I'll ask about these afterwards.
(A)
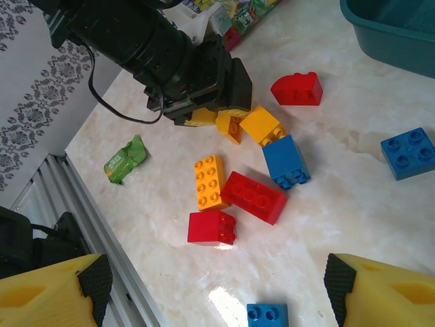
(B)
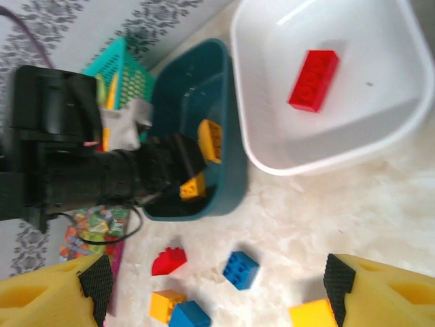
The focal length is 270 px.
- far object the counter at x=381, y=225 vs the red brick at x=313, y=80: the red brick
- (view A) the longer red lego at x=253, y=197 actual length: 7 cm
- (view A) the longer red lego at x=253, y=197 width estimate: 3 cm
